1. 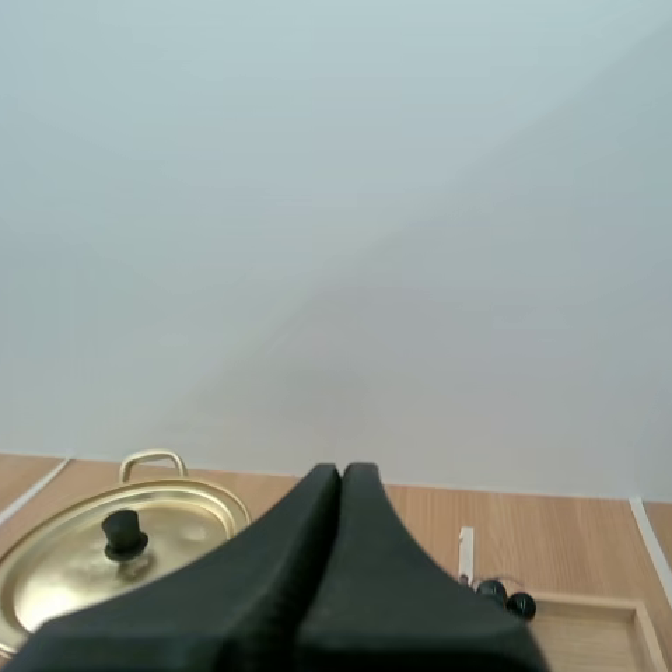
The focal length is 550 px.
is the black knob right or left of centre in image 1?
left
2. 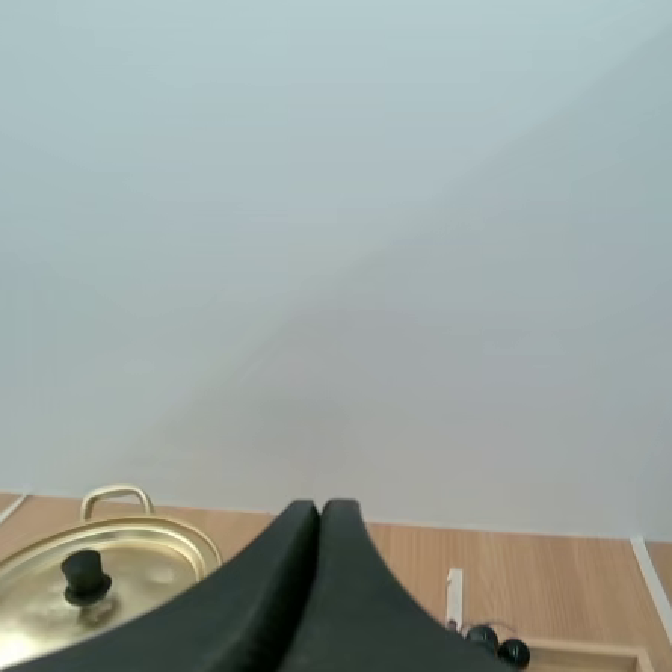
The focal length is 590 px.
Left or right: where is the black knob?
left
